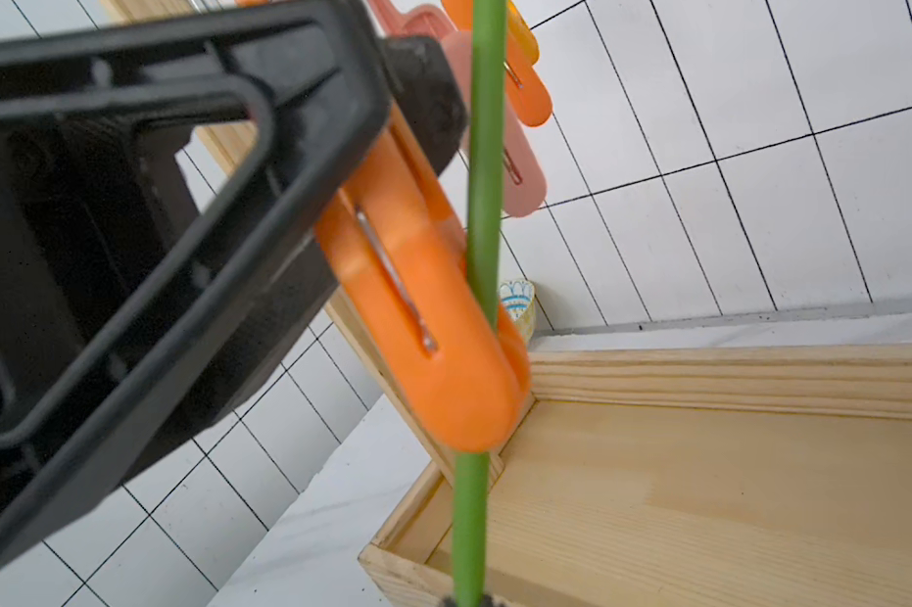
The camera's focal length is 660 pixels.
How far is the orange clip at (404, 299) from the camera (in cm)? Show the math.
Physical size ≈ 1.5 cm
Edges: (363, 321), (464, 268)
Apparent size = sqrt((464 - 363)^2 + (321 - 268)^2) = 114 px
Distance = focal length * physical size / apparent size = 660 * 1.5 / 114 = 8.7 cm
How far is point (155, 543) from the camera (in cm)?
72.5
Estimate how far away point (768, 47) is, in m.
0.483
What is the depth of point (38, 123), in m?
0.087
